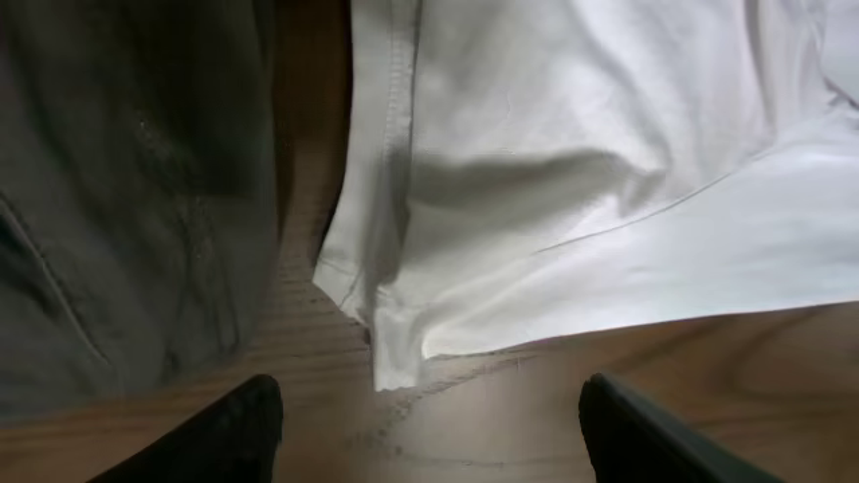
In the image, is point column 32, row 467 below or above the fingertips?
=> below
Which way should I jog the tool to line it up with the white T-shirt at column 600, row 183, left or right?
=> right
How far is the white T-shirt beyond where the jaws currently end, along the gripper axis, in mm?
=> 119
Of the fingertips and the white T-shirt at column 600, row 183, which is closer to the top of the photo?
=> the white T-shirt at column 600, row 183
